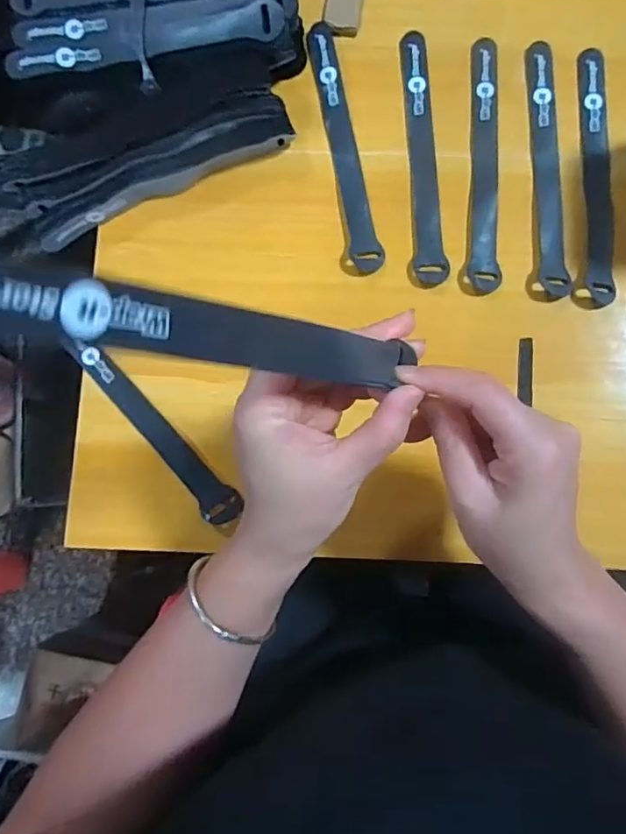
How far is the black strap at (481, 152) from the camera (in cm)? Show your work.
Opposite edges: (483, 38), (483, 295)
True size ≈ 19.4 cm
Size in the image = 295 - 38 = 257 px
Focal length ≈ 560 px
Distance = focal length * true size / size in the image = 560 * 19.4 / 257 = 42.3 cm
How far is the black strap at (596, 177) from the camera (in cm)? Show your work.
Opposite edges: (592, 49), (599, 308)
True size ≈ 19.4 cm
Size in the image = sqrt((599 - 592)^2 + (308 - 49)^2) = 259 px
Distance = focal length * true size / size in the image = 560 * 19.4 / 259 = 41.9 cm
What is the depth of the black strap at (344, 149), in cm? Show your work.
Opposite edges: (324, 22), (367, 275)
True size ≈ 19.3 cm
Size in the image = sqrt((367 - 324)^2 + (275 - 22)^2) = 257 px
Distance = focal length * true size / size in the image = 560 * 19.3 / 257 = 42.1 cm
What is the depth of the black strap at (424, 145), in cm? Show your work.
Opposite edges: (417, 31), (432, 287)
True size ≈ 19.2 cm
Size in the image = sqrt((432 - 417)^2 + (287 - 31)^2) = 256 px
Distance = focal length * true size / size in the image = 560 * 19.2 / 256 = 42.0 cm
